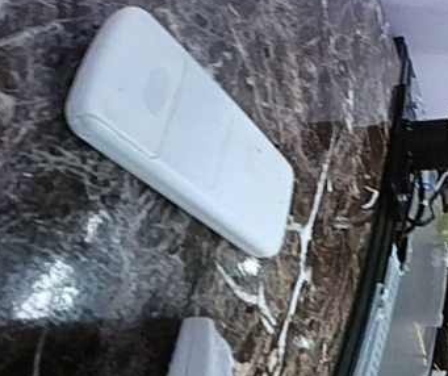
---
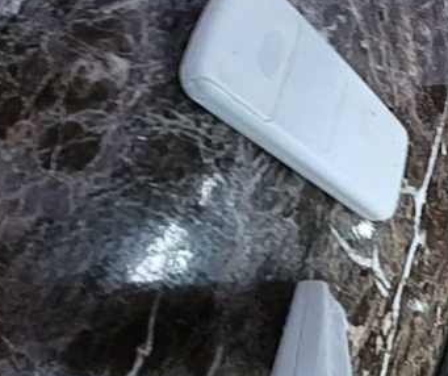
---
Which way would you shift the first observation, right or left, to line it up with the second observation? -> right
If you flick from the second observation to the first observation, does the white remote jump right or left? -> left
